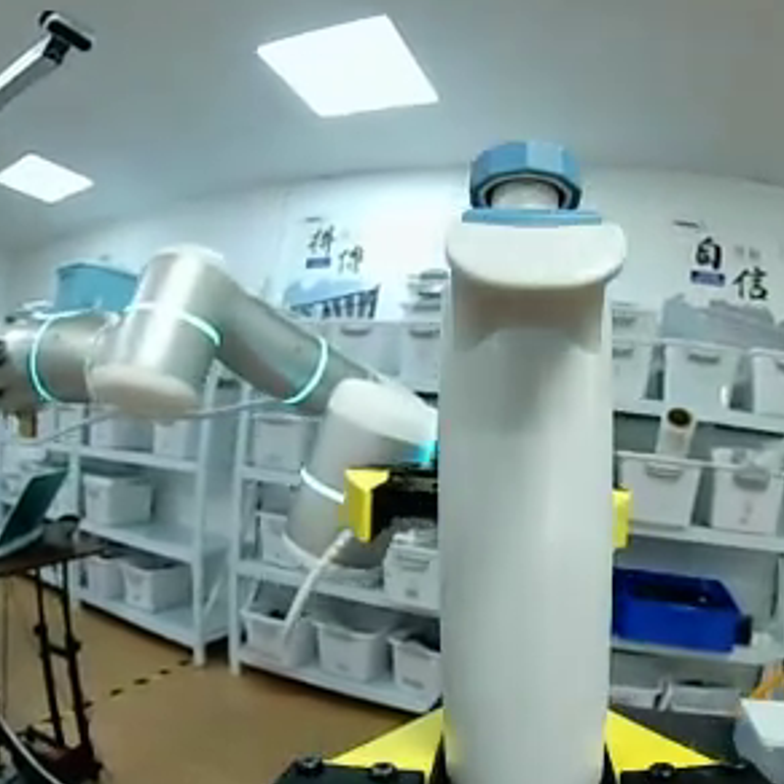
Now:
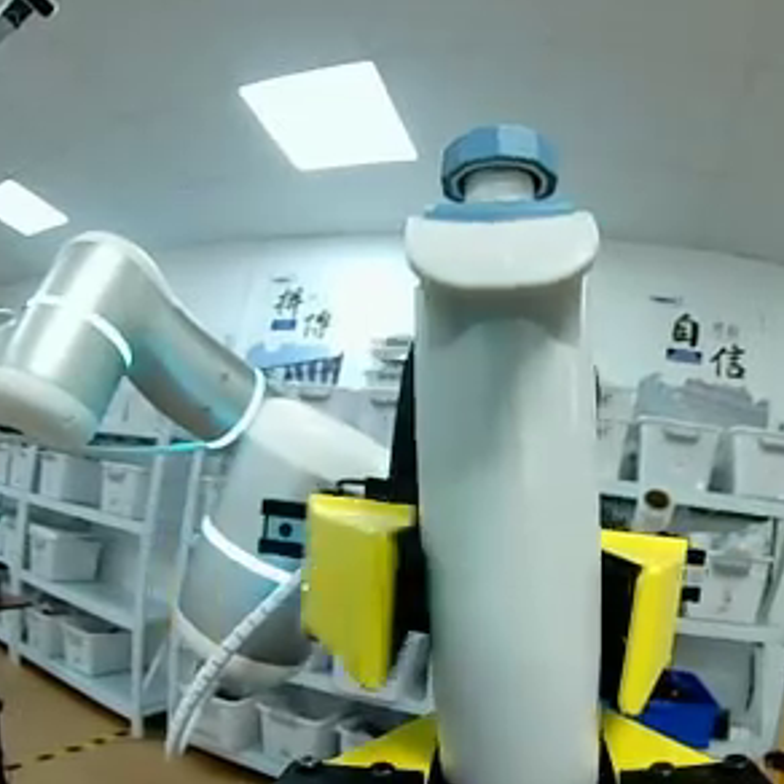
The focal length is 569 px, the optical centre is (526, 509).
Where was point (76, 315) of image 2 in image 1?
[170, 315]
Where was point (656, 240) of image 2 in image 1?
[677, 166]
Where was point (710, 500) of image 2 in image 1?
[731, 417]
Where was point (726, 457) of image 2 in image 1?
[746, 377]
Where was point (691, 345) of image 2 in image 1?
[714, 267]
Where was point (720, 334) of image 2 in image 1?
[742, 257]
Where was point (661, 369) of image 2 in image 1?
[685, 290]
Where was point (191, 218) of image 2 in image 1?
[218, 170]
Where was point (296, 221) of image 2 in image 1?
[322, 164]
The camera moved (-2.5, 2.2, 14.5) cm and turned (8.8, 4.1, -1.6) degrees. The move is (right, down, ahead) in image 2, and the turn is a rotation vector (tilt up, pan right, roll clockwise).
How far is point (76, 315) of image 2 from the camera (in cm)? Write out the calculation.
In image 1: (170, 315)
Lens distortion: too large to triangulate
Depth by eye ≈ 33.7 cm
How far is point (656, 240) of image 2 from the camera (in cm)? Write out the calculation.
In image 1: (677, 166)
Lens distortion: too large to triangulate
Depth by eye ≈ 242.6 cm
